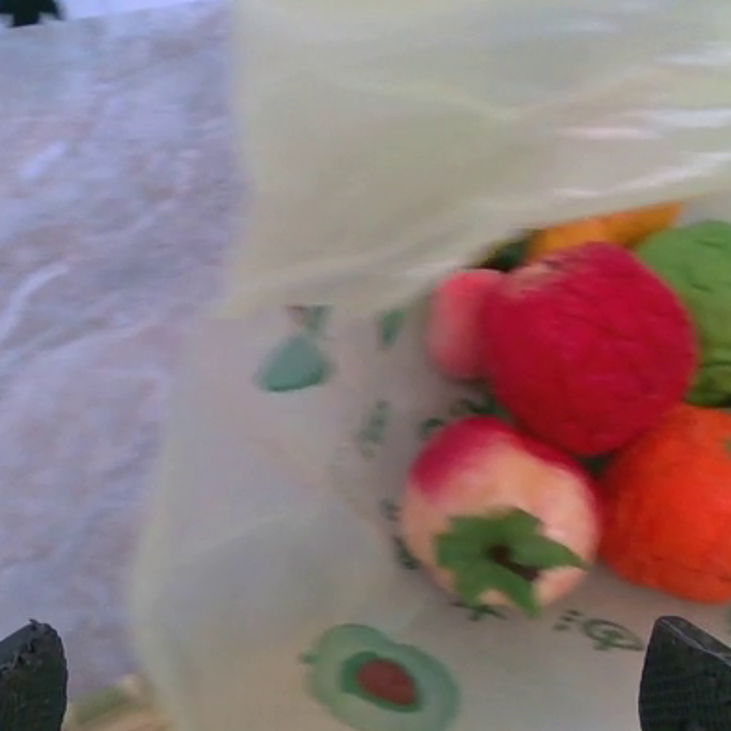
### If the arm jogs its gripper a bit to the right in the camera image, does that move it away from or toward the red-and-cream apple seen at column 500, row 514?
toward

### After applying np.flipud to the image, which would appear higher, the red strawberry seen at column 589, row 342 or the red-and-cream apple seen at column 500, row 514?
the red-and-cream apple

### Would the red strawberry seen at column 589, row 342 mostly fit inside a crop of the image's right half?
yes

